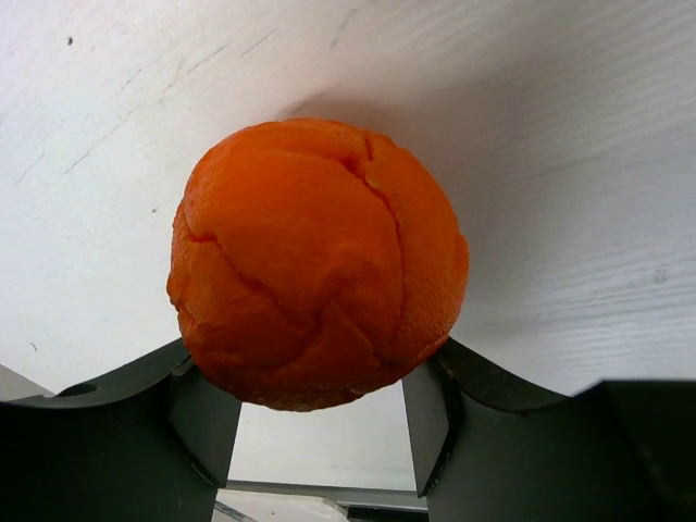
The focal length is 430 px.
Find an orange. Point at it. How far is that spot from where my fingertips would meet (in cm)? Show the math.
Where the fingertips would meet: pixel (324, 313), depth ≈ 14.9 cm
Orange: pixel (318, 282), depth ≈ 7.4 cm
Forward = object depth - fingertip depth = 7.4 - 14.9 = -7.5 cm
Right of the fingertips ≈ 0.2 cm
Down from the fingertips ≈ -1.4 cm
Total distance = √(forward² + right² + down²) = √((-7.5)² + 0.2² + (-1.4)²) = 7.6 cm
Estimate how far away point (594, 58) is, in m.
0.089
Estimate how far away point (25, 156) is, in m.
0.154
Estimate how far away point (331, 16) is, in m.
0.095
